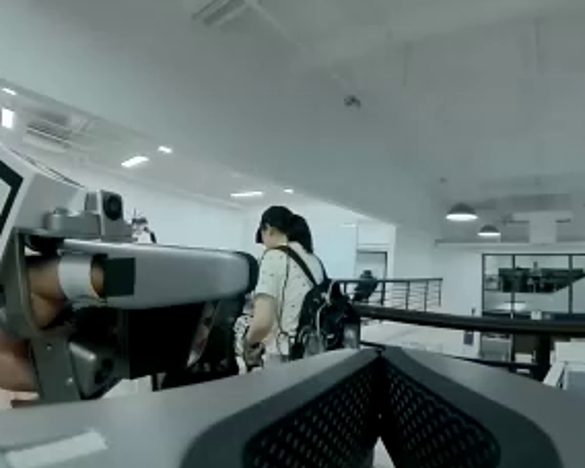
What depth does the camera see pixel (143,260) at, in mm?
roughly 172 millimeters

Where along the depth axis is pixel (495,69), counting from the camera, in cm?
roughly 273.9 centimeters

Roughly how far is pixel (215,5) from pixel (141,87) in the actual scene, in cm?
roughly 99.4 centimeters

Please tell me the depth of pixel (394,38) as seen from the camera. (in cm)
roughly 267.3 centimeters

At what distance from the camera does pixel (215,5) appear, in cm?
roughly 245.1 centimeters

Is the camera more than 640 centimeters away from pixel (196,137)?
nope

